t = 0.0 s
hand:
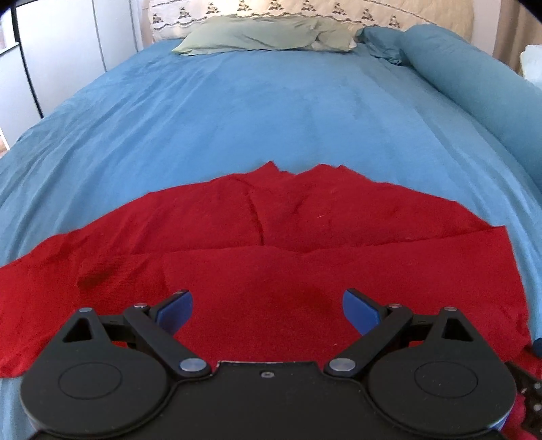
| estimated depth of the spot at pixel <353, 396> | 2 inches |
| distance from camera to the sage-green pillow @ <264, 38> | 27 inches |
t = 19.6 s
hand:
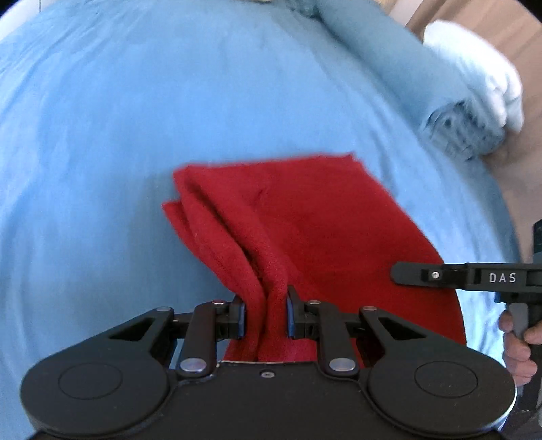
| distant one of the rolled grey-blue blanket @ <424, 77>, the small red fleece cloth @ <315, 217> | The rolled grey-blue blanket |
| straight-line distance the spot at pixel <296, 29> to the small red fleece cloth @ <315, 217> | 29 inches |
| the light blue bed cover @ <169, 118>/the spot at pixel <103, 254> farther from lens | The light blue bed cover @ <169, 118> |
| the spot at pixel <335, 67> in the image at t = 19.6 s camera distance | 20 inches |
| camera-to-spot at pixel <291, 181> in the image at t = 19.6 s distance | 9 inches |
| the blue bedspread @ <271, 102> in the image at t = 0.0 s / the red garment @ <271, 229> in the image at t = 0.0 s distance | 10 inches |
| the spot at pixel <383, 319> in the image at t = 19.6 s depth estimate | 3 inches |
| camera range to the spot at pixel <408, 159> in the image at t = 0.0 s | 11 inches |
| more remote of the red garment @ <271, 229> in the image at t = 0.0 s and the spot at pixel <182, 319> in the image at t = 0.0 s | The red garment @ <271, 229> in the image at t = 0.0 s |
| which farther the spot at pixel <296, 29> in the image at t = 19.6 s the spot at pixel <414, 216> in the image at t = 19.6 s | The spot at pixel <296, 29> in the image at t = 19.6 s |
